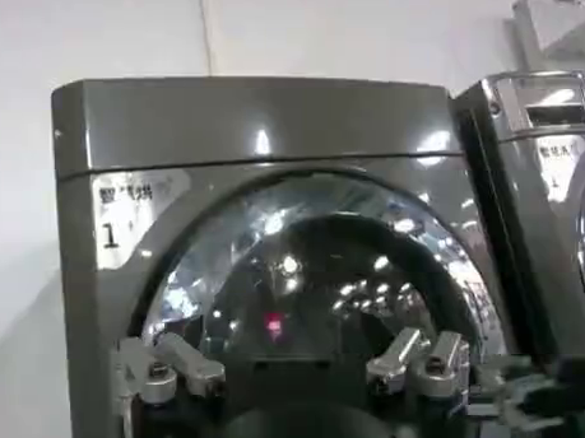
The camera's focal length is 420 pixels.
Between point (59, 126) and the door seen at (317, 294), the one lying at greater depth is the door seen at (317, 294).
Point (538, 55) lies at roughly 214 cm from the camera.
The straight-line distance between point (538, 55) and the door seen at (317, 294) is 212 cm.
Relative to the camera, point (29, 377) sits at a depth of 105 cm.
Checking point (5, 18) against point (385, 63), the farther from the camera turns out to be point (385, 63).
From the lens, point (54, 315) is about 111 cm away.
